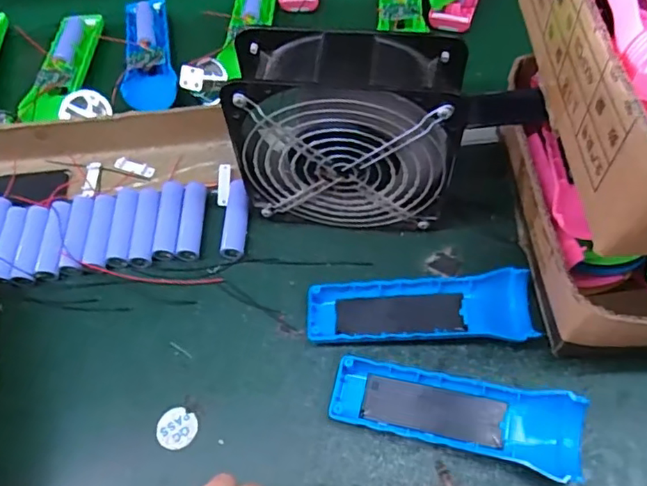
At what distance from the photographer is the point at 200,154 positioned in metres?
0.49

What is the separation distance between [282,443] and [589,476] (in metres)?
0.19

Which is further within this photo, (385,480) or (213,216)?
(213,216)

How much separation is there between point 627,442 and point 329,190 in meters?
0.25

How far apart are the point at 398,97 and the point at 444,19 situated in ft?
0.91

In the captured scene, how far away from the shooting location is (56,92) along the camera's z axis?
0.53 meters

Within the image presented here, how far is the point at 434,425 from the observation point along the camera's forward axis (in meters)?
0.36

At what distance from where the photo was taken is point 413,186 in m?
0.38

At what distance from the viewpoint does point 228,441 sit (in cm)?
37.0

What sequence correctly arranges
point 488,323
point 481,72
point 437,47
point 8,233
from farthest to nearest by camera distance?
point 481,72 > point 8,233 > point 488,323 > point 437,47

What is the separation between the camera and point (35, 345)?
1.349ft

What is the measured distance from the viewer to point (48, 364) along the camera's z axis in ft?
1.32

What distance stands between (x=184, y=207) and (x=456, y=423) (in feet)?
0.86

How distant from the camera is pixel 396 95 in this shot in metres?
0.33

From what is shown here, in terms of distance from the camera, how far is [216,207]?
0.46m

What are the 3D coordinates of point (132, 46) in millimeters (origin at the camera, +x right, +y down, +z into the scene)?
(-188, -192, 546)

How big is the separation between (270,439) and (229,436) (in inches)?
1.12

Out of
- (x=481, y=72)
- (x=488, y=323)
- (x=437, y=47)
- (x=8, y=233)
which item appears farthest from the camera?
(x=481, y=72)

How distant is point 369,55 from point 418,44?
0.04m

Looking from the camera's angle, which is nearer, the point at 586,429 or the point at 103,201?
the point at 586,429

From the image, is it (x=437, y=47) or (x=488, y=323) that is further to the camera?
(x=488, y=323)

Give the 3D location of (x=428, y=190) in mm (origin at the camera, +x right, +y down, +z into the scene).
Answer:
(73, -37, 387)

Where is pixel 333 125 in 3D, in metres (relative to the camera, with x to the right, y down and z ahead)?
(0.006, -0.073, 0.348)
